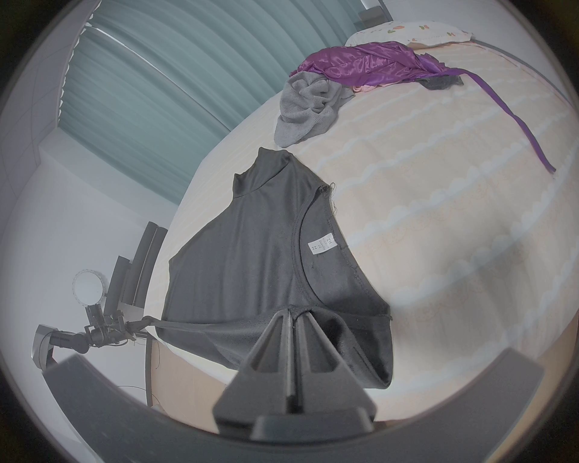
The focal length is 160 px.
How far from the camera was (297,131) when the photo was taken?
0.311 metres

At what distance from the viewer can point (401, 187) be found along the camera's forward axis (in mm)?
157

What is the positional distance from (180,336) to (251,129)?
35.12 inches

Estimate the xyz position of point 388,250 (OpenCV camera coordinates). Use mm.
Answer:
(100, 19, 141)

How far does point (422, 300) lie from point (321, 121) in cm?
33.2

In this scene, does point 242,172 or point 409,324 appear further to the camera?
point 242,172

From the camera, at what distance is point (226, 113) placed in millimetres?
1256

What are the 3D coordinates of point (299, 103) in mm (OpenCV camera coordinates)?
(21, -280, 284)

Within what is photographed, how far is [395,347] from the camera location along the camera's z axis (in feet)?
0.325

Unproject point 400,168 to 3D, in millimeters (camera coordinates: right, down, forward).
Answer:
(142, -81, 166)

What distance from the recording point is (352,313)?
5.17 inches

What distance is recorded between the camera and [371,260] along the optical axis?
0.149 metres

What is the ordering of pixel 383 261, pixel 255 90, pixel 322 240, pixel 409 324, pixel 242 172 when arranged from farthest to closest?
pixel 255 90 > pixel 242 172 > pixel 322 240 > pixel 383 261 > pixel 409 324

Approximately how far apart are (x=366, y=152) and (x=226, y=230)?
12.52 inches

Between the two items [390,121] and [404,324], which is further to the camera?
[390,121]

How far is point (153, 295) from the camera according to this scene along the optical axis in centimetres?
57.9

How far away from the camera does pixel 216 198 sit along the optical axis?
502 mm

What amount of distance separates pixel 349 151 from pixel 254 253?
0.229m

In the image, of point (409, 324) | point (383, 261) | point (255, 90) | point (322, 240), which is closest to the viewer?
point (409, 324)

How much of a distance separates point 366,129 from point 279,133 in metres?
0.218

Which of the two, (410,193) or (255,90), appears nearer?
(410,193)

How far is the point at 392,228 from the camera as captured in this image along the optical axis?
0.483 ft

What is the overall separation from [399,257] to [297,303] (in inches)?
4.75
